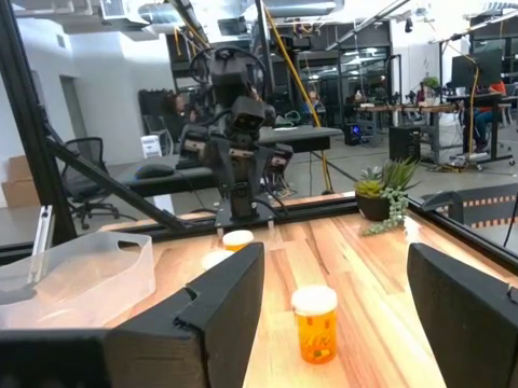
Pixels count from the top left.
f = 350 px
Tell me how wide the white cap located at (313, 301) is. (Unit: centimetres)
Somewhere near 4.6 cm.
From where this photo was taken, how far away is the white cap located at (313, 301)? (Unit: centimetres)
That's 34.9 cm.
